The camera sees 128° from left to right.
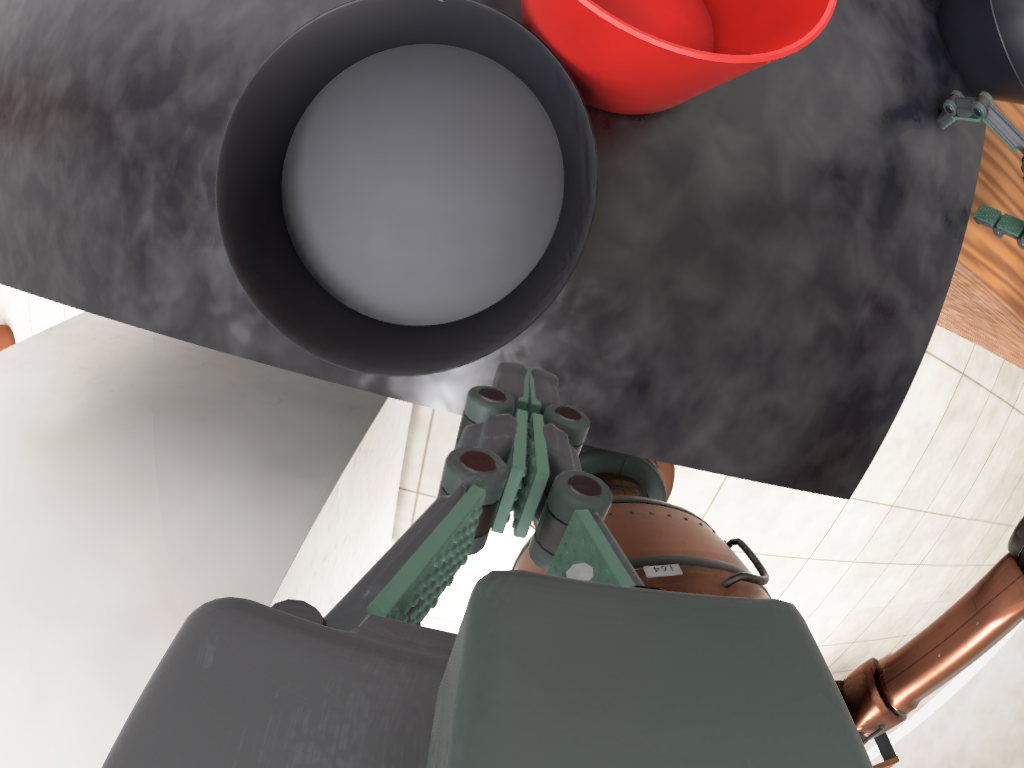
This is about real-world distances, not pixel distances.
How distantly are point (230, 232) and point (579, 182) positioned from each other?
0.248 meters

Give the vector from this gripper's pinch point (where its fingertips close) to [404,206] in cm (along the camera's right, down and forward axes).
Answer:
(-8.7, -14.9, 16.0)

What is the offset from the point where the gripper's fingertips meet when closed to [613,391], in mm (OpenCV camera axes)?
(86, -4, 223)

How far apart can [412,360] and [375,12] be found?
0.249 metres

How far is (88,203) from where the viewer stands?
0.321m

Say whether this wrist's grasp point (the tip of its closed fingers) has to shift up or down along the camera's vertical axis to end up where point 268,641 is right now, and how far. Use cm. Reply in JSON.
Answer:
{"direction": "down", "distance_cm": 1.6}

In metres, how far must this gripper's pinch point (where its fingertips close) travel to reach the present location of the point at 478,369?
0.221

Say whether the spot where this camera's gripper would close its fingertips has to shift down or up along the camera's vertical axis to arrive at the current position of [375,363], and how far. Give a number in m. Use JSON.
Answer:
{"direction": "up", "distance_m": 0.025}

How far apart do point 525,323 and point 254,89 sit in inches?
9.93

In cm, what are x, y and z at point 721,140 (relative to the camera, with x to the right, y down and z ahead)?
(16.8, -19.5, 30.5)

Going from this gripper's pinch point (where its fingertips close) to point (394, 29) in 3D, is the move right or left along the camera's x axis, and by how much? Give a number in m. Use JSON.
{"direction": "left", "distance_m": 0.087}

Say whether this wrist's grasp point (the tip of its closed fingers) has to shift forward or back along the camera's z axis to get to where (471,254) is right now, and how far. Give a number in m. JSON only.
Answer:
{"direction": "forward", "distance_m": 0.174}

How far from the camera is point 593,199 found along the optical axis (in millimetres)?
257

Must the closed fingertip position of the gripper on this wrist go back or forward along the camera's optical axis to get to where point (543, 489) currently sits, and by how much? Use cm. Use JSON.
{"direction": "back", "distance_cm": 5.3}

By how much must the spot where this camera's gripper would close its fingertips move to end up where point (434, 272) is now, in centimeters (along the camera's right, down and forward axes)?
(-6.5, -9.9, 18.0)

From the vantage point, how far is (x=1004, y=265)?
35.0 cm

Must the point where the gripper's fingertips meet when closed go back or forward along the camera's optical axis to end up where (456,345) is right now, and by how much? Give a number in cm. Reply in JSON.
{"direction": "forward", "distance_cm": 15.5}

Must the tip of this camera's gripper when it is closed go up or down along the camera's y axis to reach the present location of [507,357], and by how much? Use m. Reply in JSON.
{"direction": "up", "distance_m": 0.033}

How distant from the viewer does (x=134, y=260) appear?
1.146 feet

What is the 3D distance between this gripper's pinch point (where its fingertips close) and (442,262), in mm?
214
